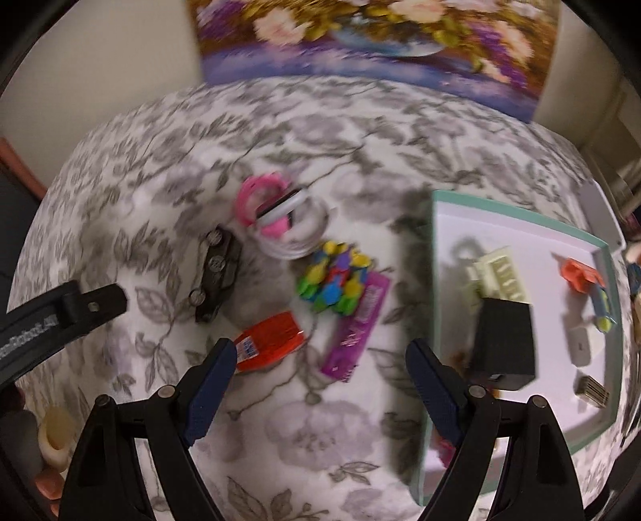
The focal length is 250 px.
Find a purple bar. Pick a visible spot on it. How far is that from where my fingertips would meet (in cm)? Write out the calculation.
Where the fingertips would meet: at (321, 343), depth ≈ 12.9 cm
Purple bar: at (358, 325), depth ≈ 15.9 cm
Forward = object depth − fingertip depth = 15.9 − 12.9 = 3.0 cm
Right of the fingertips ≈ 2.5 cm
Down from the fingertips ≈ -0.4 cm
Straight-line distance = √(forward² + right² + down²) = √(3.0² + 2.5² + (-0.4)²) = 3.9 cm
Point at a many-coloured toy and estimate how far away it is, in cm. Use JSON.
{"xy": [332, 284], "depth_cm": 14.3}
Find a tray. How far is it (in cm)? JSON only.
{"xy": [434, 256], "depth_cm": 15.2}
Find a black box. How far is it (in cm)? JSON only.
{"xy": [504, 344], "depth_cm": 10.9}
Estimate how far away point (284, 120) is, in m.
0.250
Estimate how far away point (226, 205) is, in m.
0.213
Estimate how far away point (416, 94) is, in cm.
26.9
